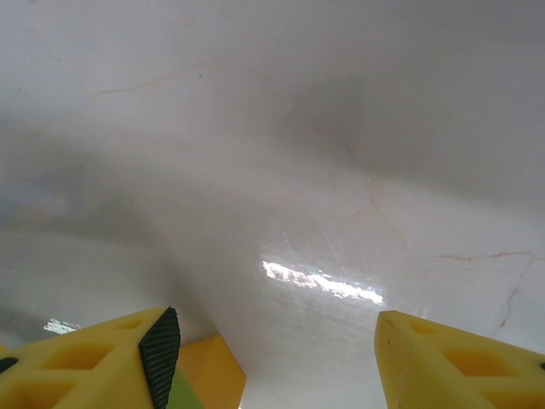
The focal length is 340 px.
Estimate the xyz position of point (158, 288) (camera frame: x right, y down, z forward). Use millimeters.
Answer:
(-58, 44, 174)

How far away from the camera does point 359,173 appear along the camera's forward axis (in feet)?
0.466

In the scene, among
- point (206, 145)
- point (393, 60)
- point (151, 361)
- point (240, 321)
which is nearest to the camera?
point (151, 361)

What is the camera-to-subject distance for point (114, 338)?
0.236 ft

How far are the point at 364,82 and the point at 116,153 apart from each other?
0.379 feet

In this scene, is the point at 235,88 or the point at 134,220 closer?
the point at 235,88

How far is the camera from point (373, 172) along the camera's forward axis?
141mm

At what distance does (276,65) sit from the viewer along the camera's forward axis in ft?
0.444

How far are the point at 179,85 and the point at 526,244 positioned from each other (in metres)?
0.162

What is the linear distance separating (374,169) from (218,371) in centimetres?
12.2

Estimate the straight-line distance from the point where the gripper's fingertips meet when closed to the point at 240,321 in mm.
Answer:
84

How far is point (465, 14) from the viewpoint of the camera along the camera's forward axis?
121mm

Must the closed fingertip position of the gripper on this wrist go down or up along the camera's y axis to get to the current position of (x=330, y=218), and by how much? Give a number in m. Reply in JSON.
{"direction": "up", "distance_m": 0.027}

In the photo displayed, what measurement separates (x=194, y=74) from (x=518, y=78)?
0.414 feet

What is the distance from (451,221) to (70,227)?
0.184m

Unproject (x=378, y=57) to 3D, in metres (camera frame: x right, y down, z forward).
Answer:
(0.042, -0.057, 0.129)

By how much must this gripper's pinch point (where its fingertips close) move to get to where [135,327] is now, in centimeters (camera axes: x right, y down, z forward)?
(-3.3, -0.5, -1.6)

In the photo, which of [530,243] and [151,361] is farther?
[530,243]

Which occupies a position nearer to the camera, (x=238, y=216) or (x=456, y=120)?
(x=456, y=120)

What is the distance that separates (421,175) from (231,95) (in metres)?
0.086

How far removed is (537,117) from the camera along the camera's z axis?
126mm

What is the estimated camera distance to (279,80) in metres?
0.137

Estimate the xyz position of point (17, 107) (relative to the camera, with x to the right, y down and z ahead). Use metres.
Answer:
(-0.121, -0.046, 0.158)

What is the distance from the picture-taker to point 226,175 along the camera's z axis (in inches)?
5.97

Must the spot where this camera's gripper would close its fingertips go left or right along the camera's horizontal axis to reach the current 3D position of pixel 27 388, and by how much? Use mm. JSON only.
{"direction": "left", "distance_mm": 44}

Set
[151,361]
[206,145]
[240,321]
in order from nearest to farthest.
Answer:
1. [151,361]
2. [206,145]
3. [240,321]

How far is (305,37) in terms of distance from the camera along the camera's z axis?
13.1 cm
